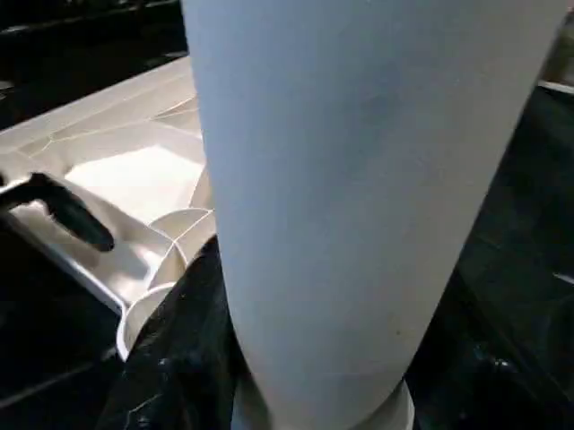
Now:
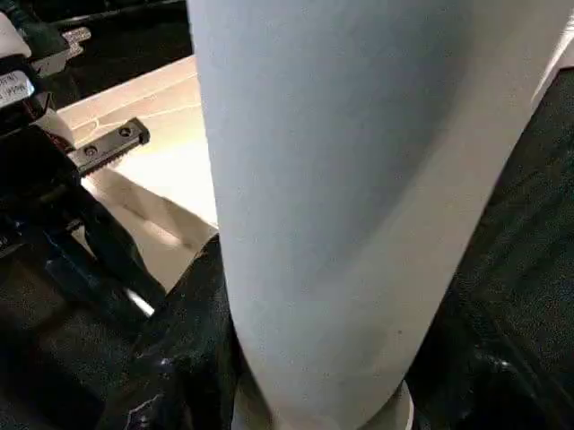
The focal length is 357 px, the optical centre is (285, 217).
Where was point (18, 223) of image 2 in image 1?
out of view
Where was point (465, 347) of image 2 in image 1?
on the gripper
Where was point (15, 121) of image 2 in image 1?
out of view
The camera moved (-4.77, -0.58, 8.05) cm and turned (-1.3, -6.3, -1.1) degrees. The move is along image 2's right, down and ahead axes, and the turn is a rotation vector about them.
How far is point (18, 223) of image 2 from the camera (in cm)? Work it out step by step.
Match in image 1: out of view, so can't triangulate
Depth ≈ 17.9 cm
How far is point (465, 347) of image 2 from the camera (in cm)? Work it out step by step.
Match in image 1: it moves with the camera, so can't triangulate
Depth ≈ 6.5 cm
